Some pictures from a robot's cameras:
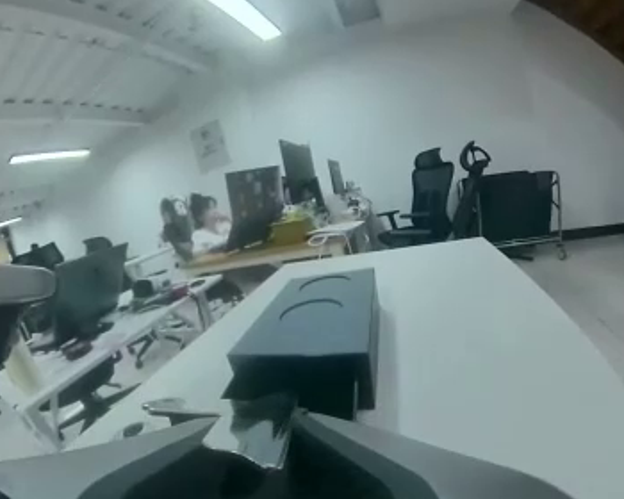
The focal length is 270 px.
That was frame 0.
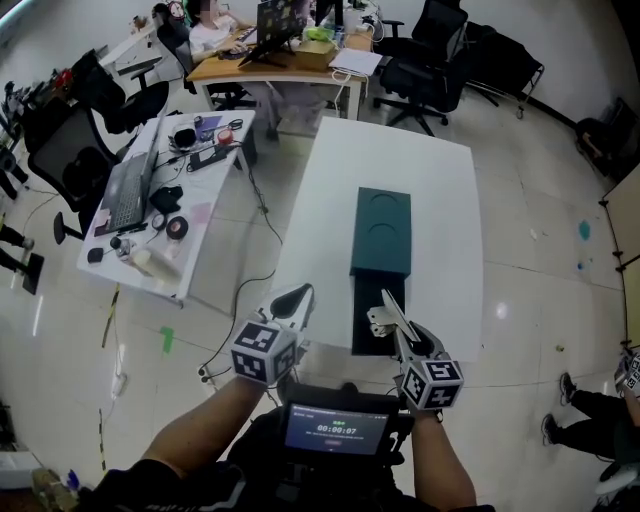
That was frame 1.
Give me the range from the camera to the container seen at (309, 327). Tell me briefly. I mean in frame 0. The container seen at (309, 327) is at a depth of 0.30m.
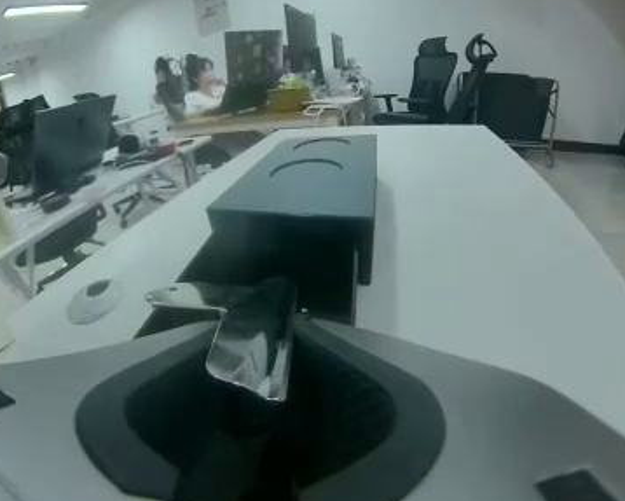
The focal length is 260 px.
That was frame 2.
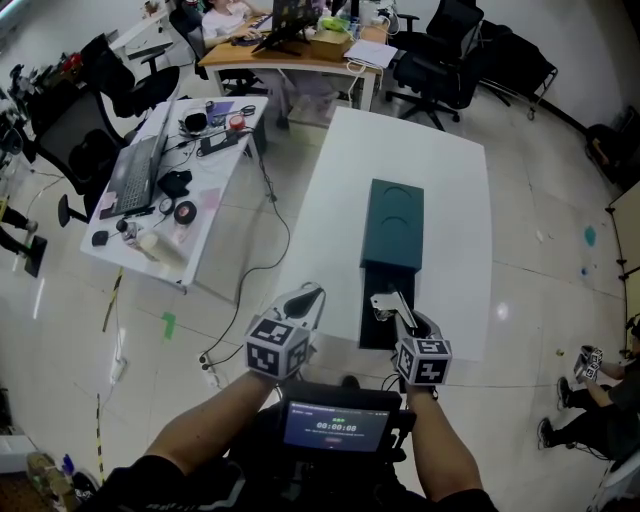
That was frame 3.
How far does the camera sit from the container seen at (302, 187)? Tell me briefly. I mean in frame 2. The range from the camera to the container seen at (302, 187) is 0.25m.
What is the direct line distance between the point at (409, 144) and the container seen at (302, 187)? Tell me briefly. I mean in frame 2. The distance from the point at (409, 144) to the container seen at (302, 187) is 0.43m.
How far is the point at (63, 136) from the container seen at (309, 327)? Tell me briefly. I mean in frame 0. The distance separating the point at (63, 136) and the container seen at (309, 327) is roughly 5.35m.
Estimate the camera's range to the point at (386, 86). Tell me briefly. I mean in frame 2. From the lens, the point at (386, 86) is about 2.83m away.
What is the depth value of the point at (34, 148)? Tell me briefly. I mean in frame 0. The camera sees the point at (34, 148) at a depth of 2.94m.
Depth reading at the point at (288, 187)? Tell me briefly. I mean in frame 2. Measured from the camera, the point at (288, 187) is 0.26m away.
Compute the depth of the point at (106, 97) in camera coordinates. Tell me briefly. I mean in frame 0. Relative to the camera, the point at (106, 97) sits at a depth of 2.92m.
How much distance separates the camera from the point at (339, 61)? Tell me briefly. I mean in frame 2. The depth of the point at (339, 61) is 2.18m.
